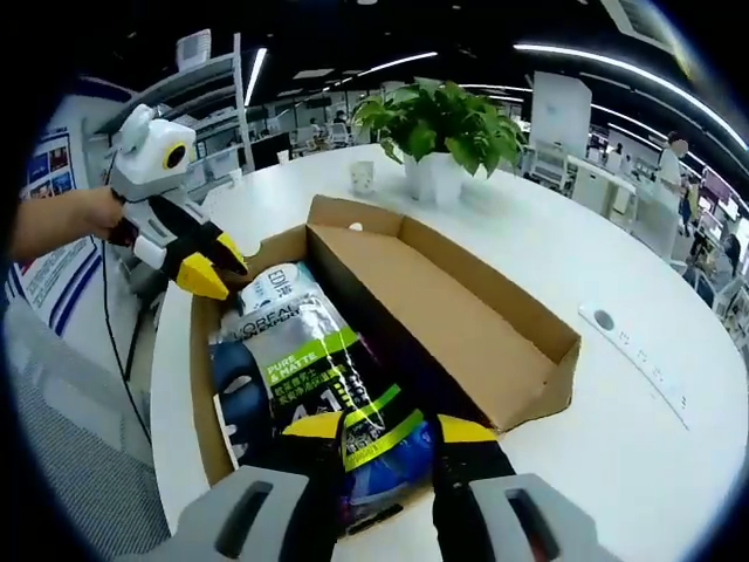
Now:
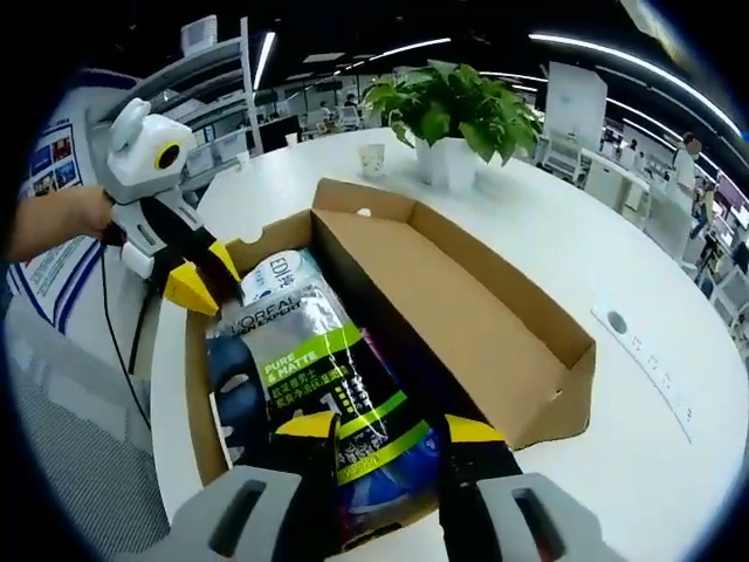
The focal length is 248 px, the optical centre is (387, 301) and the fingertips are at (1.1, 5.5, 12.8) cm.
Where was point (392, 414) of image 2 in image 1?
[388, 406]
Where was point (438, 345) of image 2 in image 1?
[430, 345]
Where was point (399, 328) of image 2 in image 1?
[393, 330]
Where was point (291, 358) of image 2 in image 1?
[292, 360]
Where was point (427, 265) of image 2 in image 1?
[417, 274]
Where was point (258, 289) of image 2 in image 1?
[257, 299]
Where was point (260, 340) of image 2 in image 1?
[261, 344]
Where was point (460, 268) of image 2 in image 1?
[449, 278]
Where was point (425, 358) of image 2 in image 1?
[418, 355]
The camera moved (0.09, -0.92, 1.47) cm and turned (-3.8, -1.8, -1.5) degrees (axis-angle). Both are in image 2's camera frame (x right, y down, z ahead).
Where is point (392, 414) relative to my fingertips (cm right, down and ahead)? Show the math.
Same point in image 1: (388, 406)
Lens distortion: small
Without the rotation = (388, 406) rotated by (3.8, 1.8, 1.5) degrees = (393, 387)
Parallax in y = 387 - 414 = -27 px
Pixels from centre = 387 - 301 = 86 px
Depth = (focal length * move down - pixels from centre * move ahead) / parallax = (248 * (-0.92) - 86 * 1.47) / (-27) = (-228.16 - 126.42) / (-27) = -354.58 / (-27) = 13.1 cm
Right of the camera: about 0.3 cm
Down from the camera: about 6.5 cm
From the fingertips = (right, down, depth) - fingertips = (0.3, 6.5, 13.1) - (1.1, 5.5, 12.8) = (-0.8, 1.0, 0.3) cm
Would closing now pinch that exact spot? yes
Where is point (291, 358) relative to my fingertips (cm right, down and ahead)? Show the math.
Same point in image 1: (292, 360)
Lens distortion: small
Without the rotation = (292, 360) rotated by (3.8, 1.8, 1.5) degrees = (301, 340)
Parallax in y = 340 - 358 = -18 px
Pixels from centre = 340 - 301 = 39 px
Depth = (focal length * move down - pixels from centre * move ahead) / parallax = (248 * (-0.92) - 39 * 1.47) / (-18) = (-228.16 - 57.33) / (-18) = -285.49 / (-18) = 15.9 cm
Right of the camera: about -6.6 cm
Down from the camera: about 4.0 cm
From the fingertips = (right, down, depth) - fingertips = (-6.6, 4.0, 15.9) - (1.1, 5.5, 12.8) = (-7.7, -1.5, 3.1) cm
Would closing now pinch that exact spot? no
